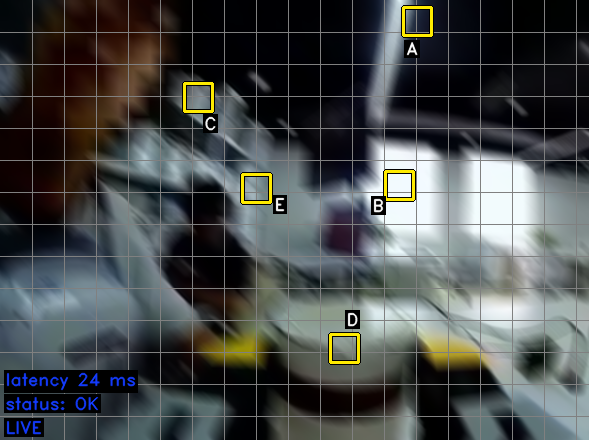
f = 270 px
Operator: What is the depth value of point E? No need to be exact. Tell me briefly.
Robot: Estimated at 366 centimetres.
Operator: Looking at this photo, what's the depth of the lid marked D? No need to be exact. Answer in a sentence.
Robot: I'd say 8 centimetres.
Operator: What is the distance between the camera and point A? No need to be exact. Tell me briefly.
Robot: Somewhere near 191 centimetres.
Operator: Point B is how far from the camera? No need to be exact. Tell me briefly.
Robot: Around 460 centimetres.
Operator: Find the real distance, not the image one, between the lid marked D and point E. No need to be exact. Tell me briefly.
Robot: Approximately 365 centimetres.
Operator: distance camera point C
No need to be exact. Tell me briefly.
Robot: Depth: 182 centimetres.
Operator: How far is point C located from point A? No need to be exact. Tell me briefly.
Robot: About 214 centimetres, straight-line.
